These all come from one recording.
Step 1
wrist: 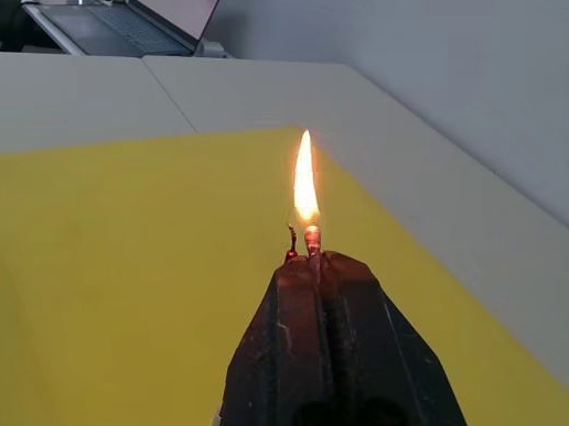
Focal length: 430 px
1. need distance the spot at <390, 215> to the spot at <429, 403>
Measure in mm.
357 mm
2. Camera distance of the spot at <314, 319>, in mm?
70 mm
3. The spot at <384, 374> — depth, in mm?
62 mm
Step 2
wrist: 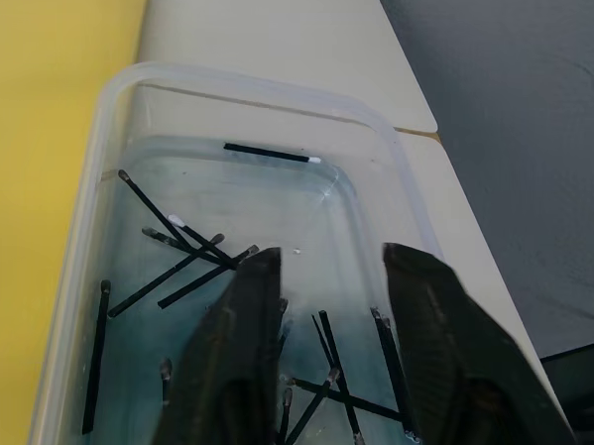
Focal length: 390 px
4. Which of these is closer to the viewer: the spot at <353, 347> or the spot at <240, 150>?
the spot at <353, 347>
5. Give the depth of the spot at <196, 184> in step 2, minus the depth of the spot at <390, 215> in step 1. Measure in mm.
-213 mm
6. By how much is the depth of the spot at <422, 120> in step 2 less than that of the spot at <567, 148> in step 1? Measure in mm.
168 mm
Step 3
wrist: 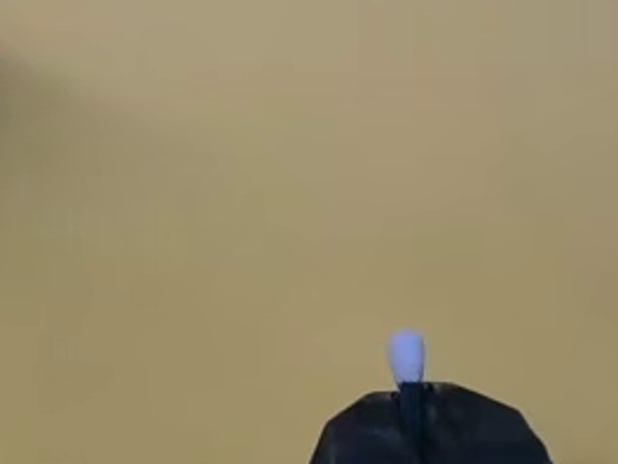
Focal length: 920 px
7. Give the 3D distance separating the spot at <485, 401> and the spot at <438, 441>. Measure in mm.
10 mm
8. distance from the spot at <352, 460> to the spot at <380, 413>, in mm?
11 mm
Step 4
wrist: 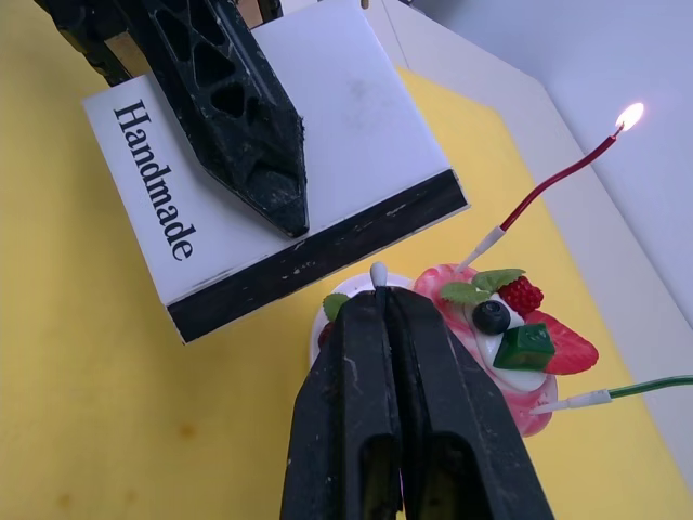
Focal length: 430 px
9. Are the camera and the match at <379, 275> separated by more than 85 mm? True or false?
true
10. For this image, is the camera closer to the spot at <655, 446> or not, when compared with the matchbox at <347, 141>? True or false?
false
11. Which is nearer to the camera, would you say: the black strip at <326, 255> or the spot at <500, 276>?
the black strip at <326, 255>
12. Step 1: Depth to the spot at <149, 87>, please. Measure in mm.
504 mm
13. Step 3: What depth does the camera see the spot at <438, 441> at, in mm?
80 mm
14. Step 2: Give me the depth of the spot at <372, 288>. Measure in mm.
202 mm
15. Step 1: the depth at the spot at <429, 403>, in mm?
60 mm
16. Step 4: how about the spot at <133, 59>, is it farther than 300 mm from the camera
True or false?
false
